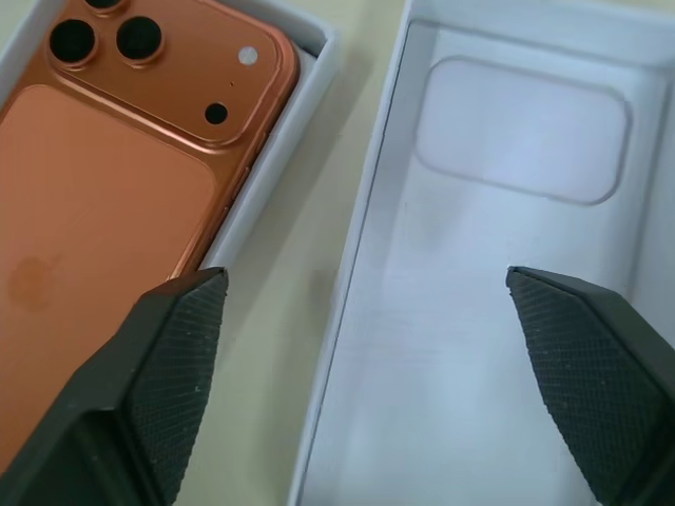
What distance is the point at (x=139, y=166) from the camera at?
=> 5.2 inches
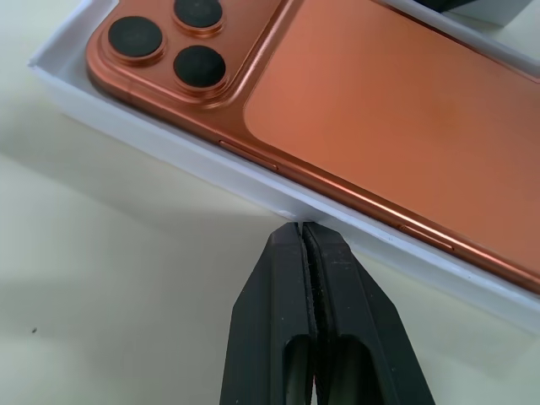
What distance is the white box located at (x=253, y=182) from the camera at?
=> 3.5 inches
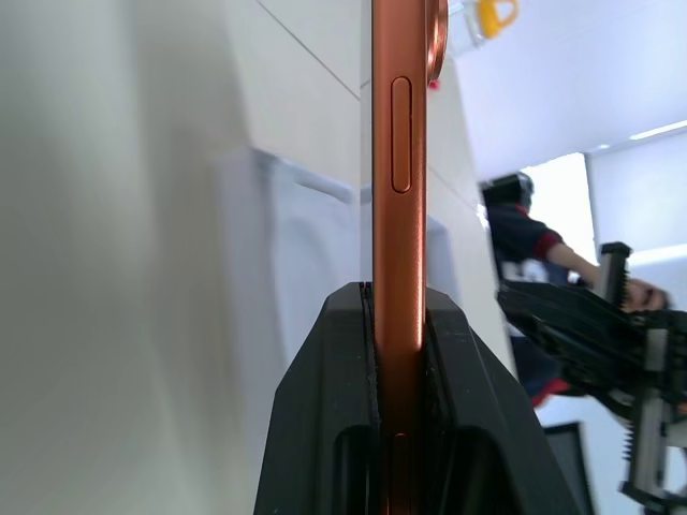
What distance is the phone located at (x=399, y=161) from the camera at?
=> 2.8 inches
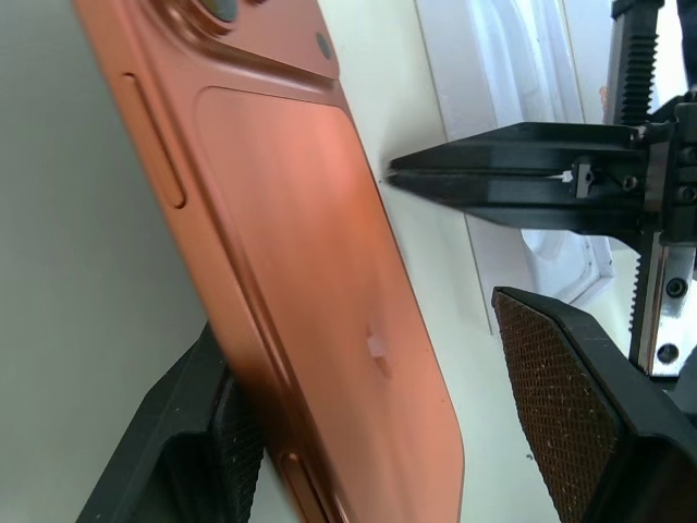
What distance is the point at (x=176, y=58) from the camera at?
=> 2.4 inches
